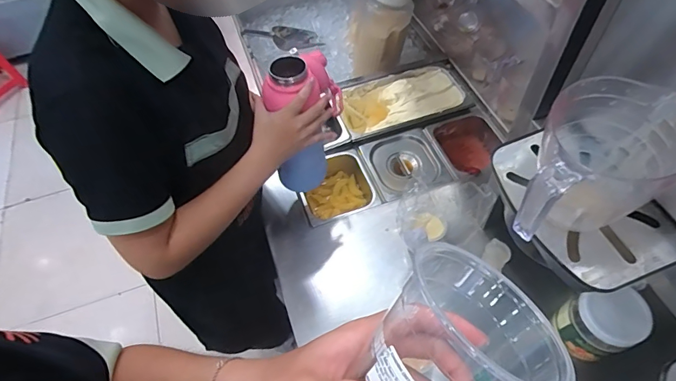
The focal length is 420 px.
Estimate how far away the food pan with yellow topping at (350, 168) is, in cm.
94.1
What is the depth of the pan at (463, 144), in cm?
99.4
